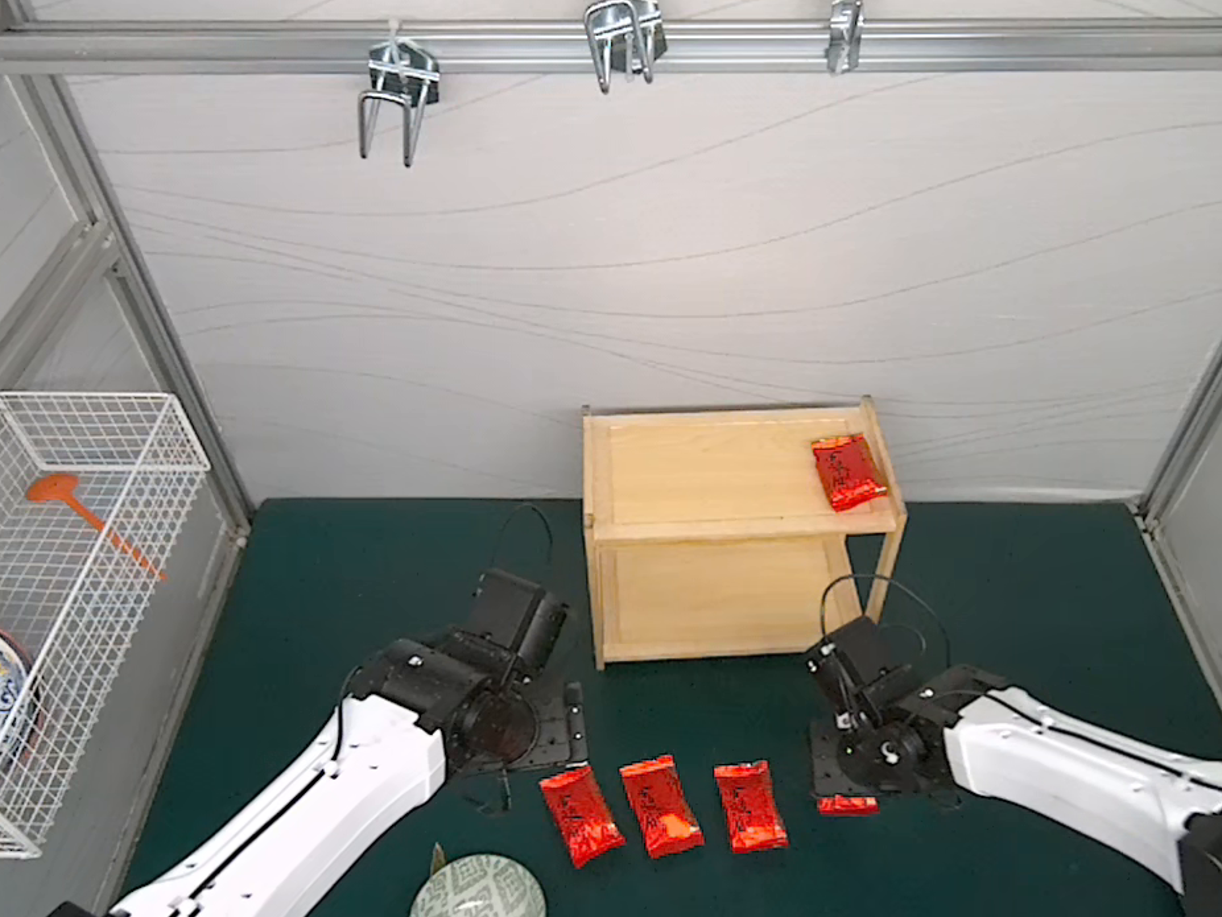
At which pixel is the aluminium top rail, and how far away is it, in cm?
(682, 45), 80.0 cm
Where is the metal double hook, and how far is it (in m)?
(401, 69), 0.797 m
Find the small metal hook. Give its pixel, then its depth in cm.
(845, 46), 79.7 cm
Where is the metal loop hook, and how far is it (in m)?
(626, 29), 0.782 m
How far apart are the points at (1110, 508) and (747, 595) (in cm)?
52.0
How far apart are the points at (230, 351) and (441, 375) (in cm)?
23.9
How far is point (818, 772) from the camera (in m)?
0.830
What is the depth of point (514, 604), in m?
0.644
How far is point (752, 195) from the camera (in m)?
0.942
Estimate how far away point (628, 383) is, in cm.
112.0
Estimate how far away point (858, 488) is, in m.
0.932
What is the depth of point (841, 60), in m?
0.800
